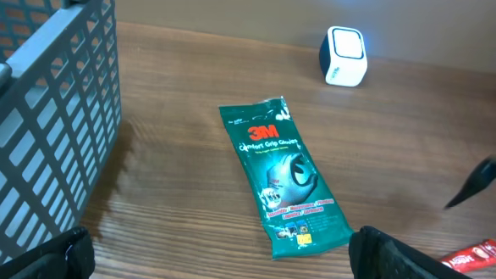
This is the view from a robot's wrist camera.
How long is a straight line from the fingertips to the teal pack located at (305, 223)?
32.9 centimetres
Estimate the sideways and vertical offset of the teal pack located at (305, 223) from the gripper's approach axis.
right: 11.3 centimetres; down: 20.4 centimetres
